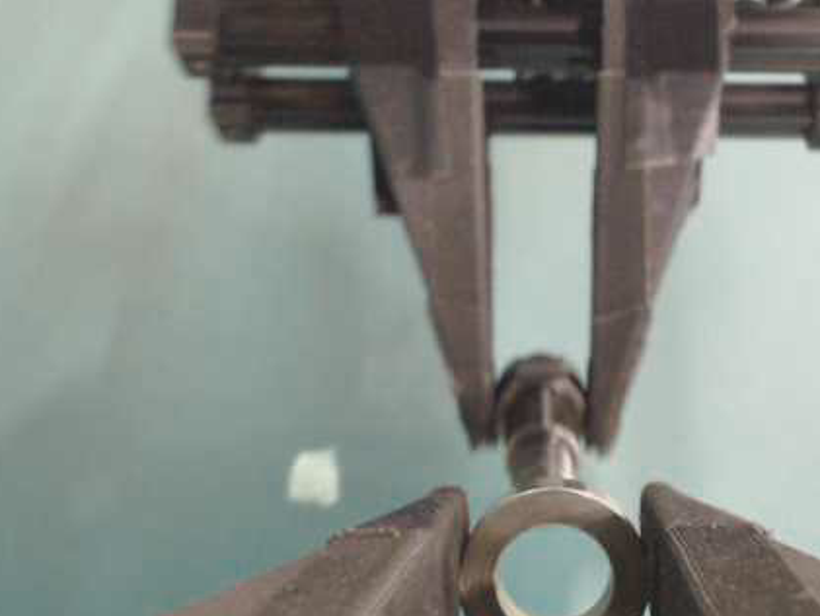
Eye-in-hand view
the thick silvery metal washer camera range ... 12.4 in
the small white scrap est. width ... 0.5 in
